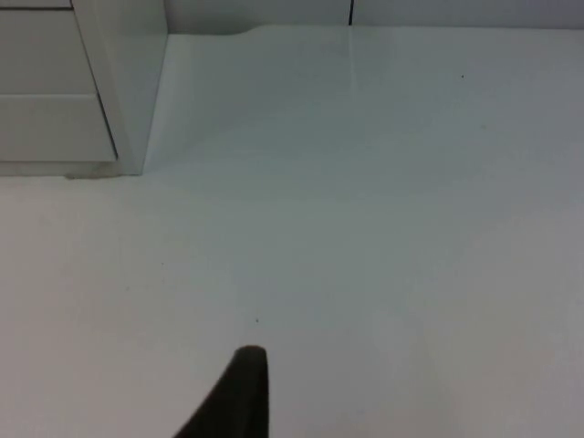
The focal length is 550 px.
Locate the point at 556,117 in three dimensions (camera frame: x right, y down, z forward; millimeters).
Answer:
(289, -129, 613)

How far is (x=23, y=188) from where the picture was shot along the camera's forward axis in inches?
20.98

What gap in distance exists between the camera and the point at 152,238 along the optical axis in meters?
0.496

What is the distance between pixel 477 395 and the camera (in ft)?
1.332

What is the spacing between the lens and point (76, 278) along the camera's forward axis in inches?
18.41

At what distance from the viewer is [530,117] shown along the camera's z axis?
0.612 metres

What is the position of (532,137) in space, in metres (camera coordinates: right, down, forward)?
(0.254, -0.103, 0.590)

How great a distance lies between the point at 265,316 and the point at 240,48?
0.386 metres

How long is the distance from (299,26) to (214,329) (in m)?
0.454

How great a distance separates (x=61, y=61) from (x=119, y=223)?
5.66 inches

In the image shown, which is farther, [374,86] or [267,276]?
[374,86]

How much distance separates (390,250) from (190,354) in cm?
19.3

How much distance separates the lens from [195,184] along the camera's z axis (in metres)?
0.539

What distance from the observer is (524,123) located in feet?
1.986

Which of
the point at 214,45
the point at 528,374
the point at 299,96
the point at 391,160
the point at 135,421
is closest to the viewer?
the point at 135,421

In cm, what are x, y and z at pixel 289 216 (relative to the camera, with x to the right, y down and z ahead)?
(-0.1, -1.7, 51.4)

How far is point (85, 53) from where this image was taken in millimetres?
439

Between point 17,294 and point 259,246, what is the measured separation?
20.1cm

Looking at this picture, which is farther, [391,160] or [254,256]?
[391,160]

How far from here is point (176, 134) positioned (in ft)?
1.924

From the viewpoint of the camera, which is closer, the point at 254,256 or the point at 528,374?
the point at 528,374

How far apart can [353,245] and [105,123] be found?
24.4cm

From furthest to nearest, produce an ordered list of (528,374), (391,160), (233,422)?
(391,160), (528,374), (233,422)
